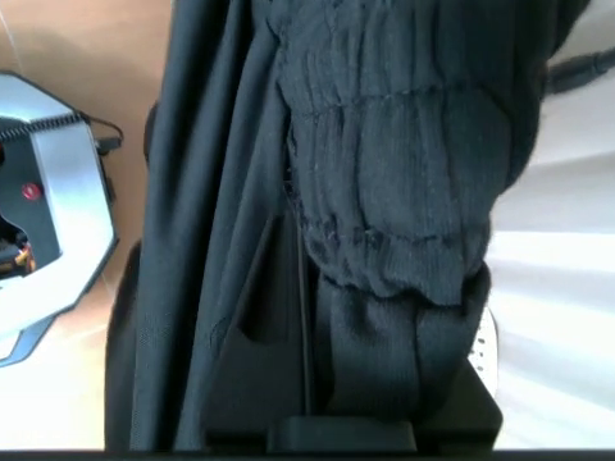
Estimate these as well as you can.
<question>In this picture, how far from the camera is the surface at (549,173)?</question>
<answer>31.3 in</answer>
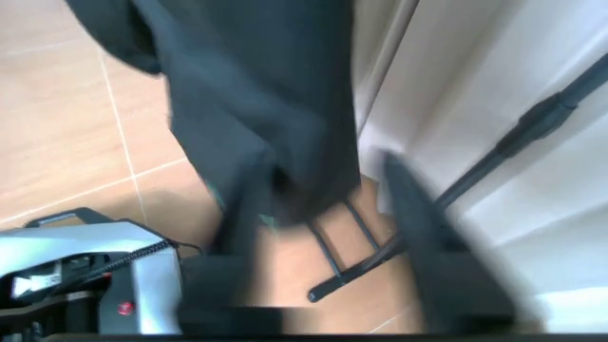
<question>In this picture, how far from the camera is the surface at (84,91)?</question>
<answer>47.1 in</answer>
